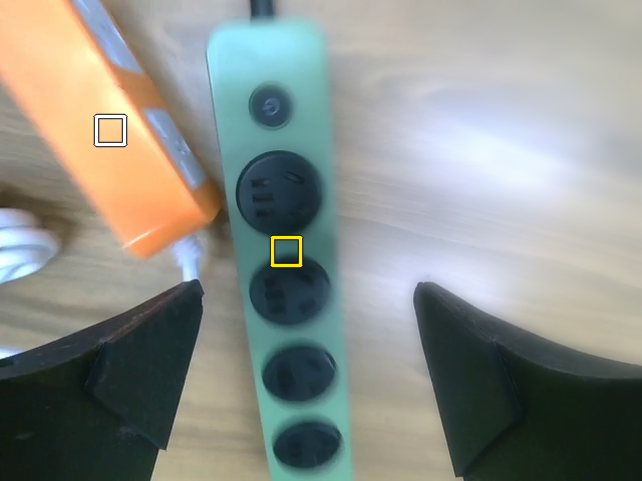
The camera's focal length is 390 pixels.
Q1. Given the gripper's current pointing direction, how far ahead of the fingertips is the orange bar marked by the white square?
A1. 4.3 centimeters

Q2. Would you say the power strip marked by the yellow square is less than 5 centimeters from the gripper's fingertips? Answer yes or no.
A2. yes

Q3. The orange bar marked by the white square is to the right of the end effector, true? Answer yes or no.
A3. no

